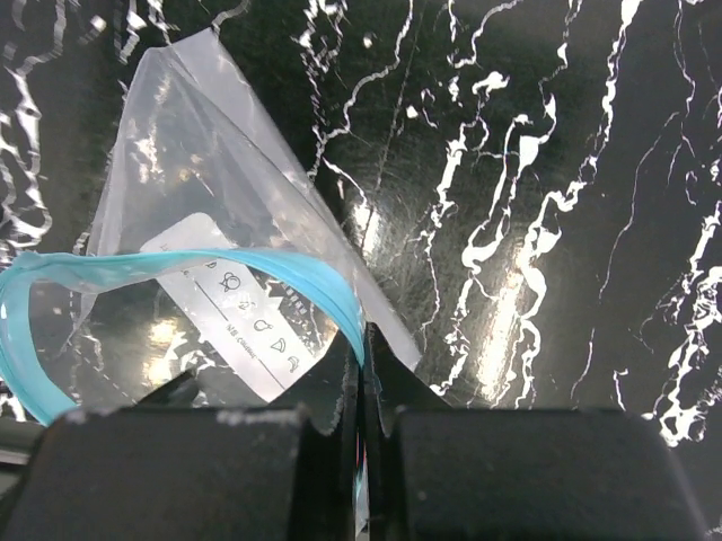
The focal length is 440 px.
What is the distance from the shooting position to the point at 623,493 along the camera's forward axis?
30 millimetres

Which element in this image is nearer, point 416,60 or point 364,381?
point 364,381

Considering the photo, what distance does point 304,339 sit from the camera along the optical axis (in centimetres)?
30.2

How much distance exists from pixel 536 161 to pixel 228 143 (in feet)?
0.647

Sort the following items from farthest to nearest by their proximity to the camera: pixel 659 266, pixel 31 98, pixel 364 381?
pixel 659 266 → pixel 31 98 → pixel 364 381

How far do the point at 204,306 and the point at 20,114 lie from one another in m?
0.154

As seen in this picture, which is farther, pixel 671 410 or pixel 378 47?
pixel 671 410

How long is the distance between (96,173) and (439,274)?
224 mm

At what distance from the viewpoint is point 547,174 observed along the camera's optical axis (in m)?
0.289

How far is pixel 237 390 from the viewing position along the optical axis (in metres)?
0.300

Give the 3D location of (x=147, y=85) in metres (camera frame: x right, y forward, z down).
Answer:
(-0.129, 0.259, -0.113)

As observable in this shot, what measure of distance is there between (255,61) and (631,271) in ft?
0.935

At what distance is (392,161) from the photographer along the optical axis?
0.280m

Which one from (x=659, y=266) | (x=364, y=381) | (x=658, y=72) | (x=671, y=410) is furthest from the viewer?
(x=671, y=410)

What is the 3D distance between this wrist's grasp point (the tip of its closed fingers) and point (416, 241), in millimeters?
152

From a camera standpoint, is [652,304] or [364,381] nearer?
[364,381]

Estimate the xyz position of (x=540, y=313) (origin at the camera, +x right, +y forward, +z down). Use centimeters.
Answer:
(12.3, 30.8, 2.7)

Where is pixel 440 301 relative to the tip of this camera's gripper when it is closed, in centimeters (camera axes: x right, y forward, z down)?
(5.3, 15.1, -0.2)

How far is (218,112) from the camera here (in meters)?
0.266

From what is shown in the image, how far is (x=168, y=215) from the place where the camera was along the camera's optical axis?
286mm

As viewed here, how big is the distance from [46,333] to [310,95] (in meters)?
0.227

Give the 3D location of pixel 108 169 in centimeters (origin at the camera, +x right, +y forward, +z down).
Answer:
(-15.6, 26.7, -6.4)

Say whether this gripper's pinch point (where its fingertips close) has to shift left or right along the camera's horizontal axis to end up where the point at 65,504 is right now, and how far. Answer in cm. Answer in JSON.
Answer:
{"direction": "left", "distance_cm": 1.9}

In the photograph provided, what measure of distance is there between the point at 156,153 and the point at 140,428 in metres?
0.279

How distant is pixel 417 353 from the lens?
30.6cm

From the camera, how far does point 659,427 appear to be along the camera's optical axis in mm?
334

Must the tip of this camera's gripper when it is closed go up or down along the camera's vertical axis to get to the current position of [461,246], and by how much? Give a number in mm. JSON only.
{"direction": "up", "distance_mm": 39}
